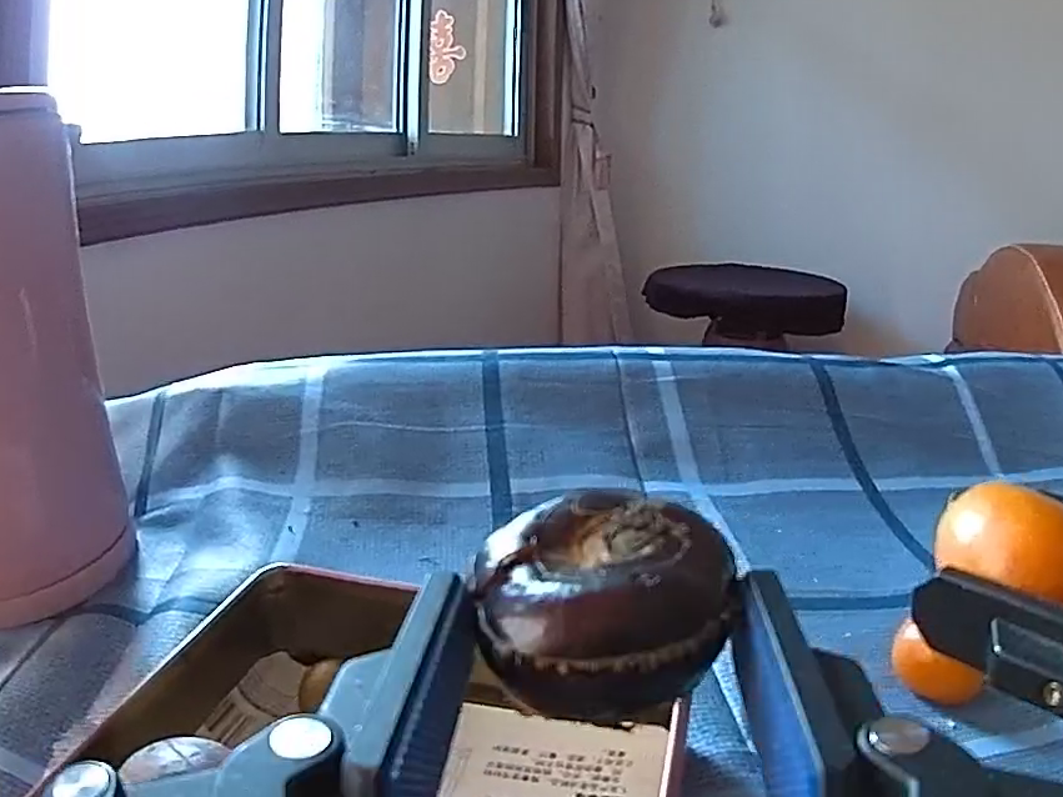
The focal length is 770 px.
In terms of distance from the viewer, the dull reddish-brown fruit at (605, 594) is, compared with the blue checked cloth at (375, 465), closer.
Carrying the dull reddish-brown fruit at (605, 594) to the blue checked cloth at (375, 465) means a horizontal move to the left in the frame.
